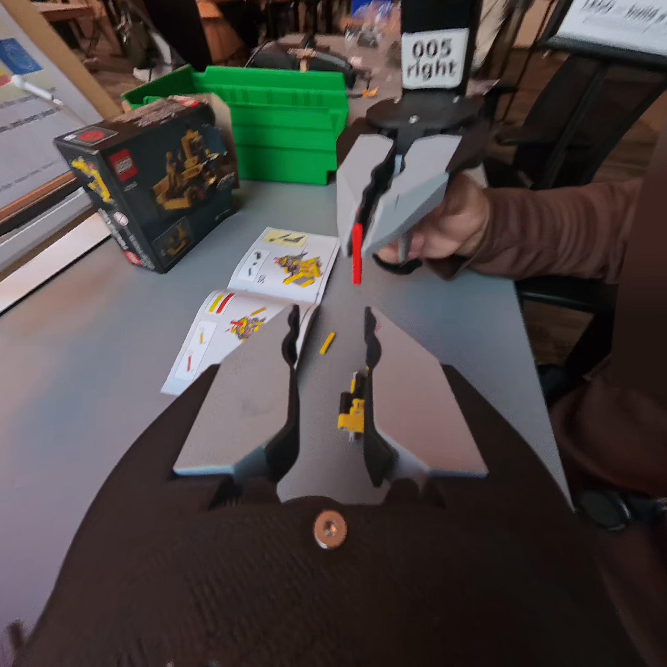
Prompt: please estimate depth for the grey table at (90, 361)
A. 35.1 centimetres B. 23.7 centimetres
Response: B.

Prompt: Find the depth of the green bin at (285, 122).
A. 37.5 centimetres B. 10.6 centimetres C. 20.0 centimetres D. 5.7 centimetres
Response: A.

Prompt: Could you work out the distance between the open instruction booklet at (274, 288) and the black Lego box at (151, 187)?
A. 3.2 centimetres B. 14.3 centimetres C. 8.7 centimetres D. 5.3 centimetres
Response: B.

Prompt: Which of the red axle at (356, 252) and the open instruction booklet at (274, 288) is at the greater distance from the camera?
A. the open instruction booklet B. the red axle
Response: A.

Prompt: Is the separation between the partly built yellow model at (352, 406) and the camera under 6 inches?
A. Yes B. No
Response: B.

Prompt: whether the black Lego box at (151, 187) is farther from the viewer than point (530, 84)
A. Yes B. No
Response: B.

